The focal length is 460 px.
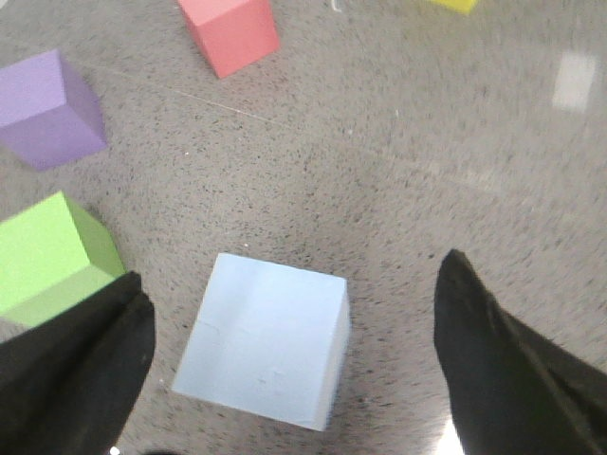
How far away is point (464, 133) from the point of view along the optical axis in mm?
358

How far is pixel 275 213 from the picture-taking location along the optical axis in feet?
1.140

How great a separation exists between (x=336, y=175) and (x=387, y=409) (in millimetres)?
166

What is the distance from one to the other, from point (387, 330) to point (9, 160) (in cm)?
34.2

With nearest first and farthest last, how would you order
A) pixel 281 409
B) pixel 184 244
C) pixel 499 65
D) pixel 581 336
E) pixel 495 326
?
pixel 495 326 → pixel 281 409 → pixel 581 336 → pixel 184 244 → pixel 499 65

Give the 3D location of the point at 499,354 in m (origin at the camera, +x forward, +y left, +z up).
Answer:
(0.082, -0.034, -0.026)

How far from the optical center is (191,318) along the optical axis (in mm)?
319

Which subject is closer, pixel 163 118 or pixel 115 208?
pixel 115 208

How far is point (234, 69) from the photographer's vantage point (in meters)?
0.411

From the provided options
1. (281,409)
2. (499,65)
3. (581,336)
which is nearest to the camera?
(281,409)

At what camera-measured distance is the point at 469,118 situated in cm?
36.3

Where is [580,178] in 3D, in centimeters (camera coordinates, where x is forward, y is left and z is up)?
(33.0, -19.5, 2.0)

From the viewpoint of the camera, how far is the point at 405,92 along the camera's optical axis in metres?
0.382

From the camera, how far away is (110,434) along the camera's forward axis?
0.282ft

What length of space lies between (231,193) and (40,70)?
173 millimetres

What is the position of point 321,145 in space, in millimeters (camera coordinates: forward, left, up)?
(369, -13, 48)

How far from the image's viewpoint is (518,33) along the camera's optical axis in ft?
1.292

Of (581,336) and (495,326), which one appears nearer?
(495,326)

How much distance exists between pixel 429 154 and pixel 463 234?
0.068m

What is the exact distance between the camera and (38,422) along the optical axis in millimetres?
66

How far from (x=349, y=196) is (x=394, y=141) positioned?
0.059m

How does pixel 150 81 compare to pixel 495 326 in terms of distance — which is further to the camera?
pixel 150 81

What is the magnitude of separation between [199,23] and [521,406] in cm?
35.1
